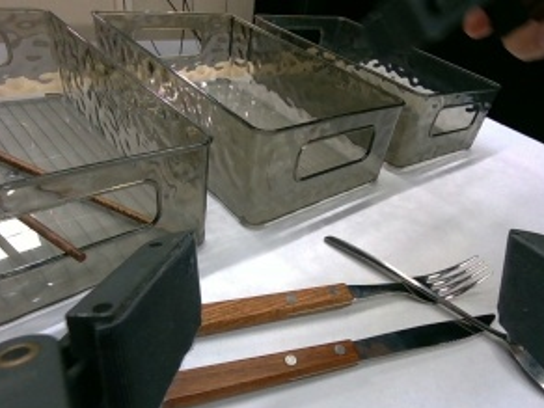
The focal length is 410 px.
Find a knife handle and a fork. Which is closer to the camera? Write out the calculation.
Knife handle: pixel (207, 384), depth ≈ 18.4 cm
Fork: pixel (243, 312), depth ≈ 21.7 cm
Comparison: 18.4 < 21.7
Closer: knife handle
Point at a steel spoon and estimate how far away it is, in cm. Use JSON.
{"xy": [429, 295], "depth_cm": 26.4}
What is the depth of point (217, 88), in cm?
47.8
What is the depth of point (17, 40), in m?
0.345
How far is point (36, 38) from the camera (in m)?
0.352
